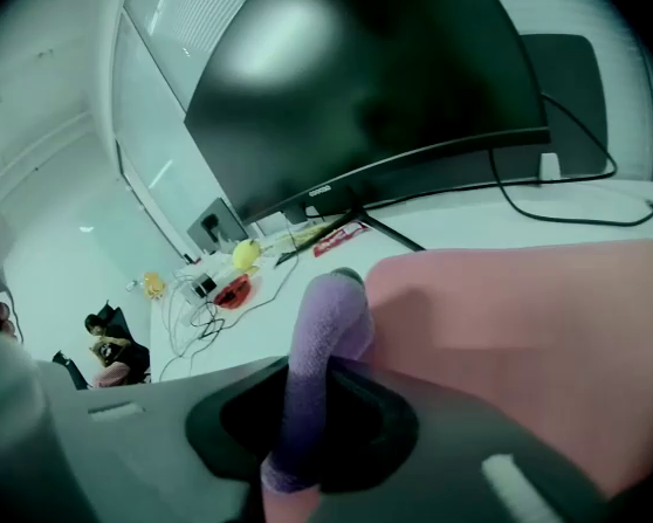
Compute the depth of pixel column 258, row 210 in camera coordinates. Use cm. A rough figure will do. Tell me briefly. Answer: Looking through the camera, pixel column 258, row 210 is about 42 centimetres away.
Please determine whether pixel column 348, row 210 is closer to the camera than the cloth at column 324, row 341. Yes or no? Answer: no
Find the distance between pixel column 146, row 254 and the camera. Use cm. A rough figure will do. Tell me briefly. Answer: The distance between the lens and pixel column 146, row 254 is 183 centimetres.
Need depth of pixel column 309, row 372 from the camera. Use cm. A rough figure will do. Tell me briefly. Answer: Measured from the camera, pixel column 309, row 372 is 9 centimetres away.
is pixel column 313, row 373 behind pixel column 363, row 269 depth-wise
Yes or no? Answer: no
depth from camera for pixel column 239, row 121
Use cm. A rough figure will do. Tell me briefly. Answer: Pixel column 239, row 121 is at a depth of 28 centimetres.
